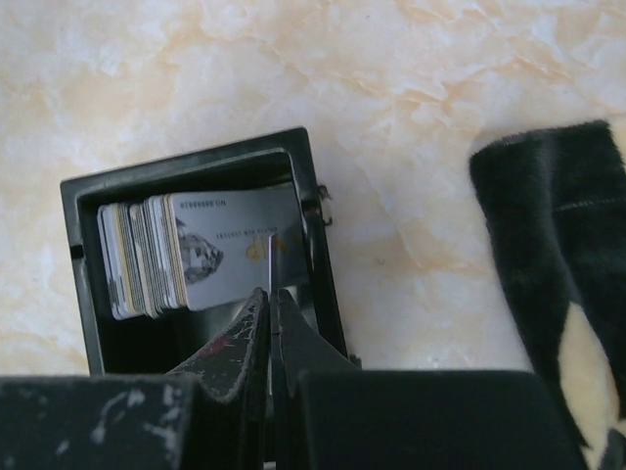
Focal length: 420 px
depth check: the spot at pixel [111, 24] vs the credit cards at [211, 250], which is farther The spot at pixel [111, 24] lies farther out.
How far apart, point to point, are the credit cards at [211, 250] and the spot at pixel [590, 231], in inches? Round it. Around 8 inches, point to point.
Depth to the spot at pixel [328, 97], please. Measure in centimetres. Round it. Maybe 26 centimetres.
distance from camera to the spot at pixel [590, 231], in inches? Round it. The depth is 9 inches.
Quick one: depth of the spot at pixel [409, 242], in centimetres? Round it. Close to 25 centimetres.
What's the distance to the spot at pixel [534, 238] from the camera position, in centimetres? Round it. The spot at pixel [534, 238] sits about 23 centimetres away.
